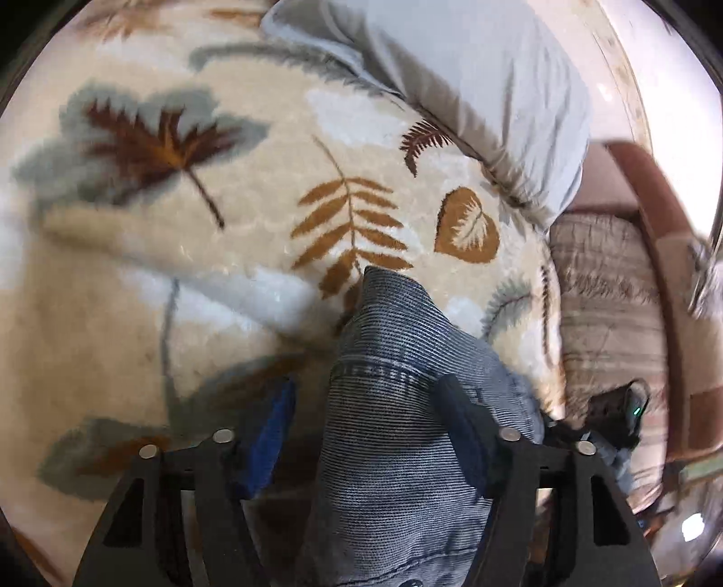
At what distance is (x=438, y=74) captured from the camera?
27.4 centimetres

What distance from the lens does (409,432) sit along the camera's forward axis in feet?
0.360

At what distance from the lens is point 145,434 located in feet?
0.332

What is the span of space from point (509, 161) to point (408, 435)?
420 mm

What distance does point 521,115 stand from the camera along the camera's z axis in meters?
0.316

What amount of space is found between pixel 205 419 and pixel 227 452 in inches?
3.00

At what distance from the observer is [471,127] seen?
316 mm

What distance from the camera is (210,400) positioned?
0.130 meters

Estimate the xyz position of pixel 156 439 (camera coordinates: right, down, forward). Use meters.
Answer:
(-0.109, 0.070, 0.104)

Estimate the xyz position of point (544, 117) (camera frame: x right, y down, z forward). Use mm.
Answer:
(311, -325, 323)

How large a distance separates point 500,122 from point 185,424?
0.496 metres

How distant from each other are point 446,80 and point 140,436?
478 millimetres

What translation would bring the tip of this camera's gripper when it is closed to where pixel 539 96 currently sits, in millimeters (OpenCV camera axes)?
(303, -395, 175)

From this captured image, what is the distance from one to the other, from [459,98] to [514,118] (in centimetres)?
10.5

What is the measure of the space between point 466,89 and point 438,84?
0.151 feet

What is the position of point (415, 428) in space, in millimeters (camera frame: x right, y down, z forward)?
(22, 53, 111)

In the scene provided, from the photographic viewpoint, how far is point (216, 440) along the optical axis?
7.1 cm

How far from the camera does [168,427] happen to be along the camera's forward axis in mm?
111

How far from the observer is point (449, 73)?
275 millimetres
